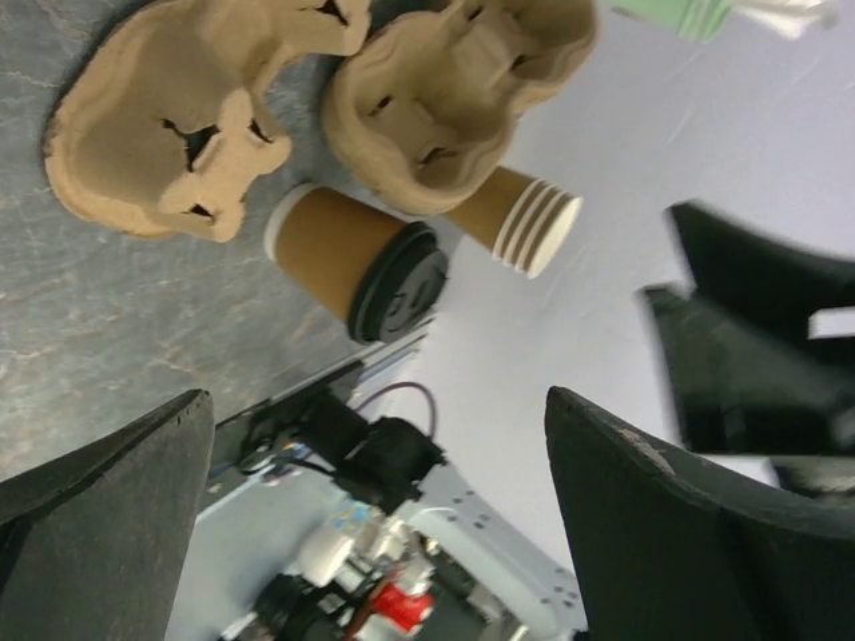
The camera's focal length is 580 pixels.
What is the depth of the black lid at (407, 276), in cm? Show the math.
Real size ~ 8.1 cm
Edge pixels: (359, 341), (436, 239)
Size in the image = sqrt((436 - 359)**2 + (341 - 239)**2) = 128 px
Distance = focal length * real size / size in the image = 580 * 8.1 / 128 = 36.7 cm
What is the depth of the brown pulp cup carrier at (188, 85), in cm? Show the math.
Real size ~ 8.6 cm
Edge pixels: (111, 35), (289, 151)
Size in the image = sqrt((289 - 111)**2 + (151 - 35)**2) = 212 px
Distance = focal length * real size / size in the image = 580 * 8.6 / 212 = 23.5 cm
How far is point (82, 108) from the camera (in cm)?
22.4
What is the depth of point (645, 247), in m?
0.71
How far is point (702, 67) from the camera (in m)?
0.64
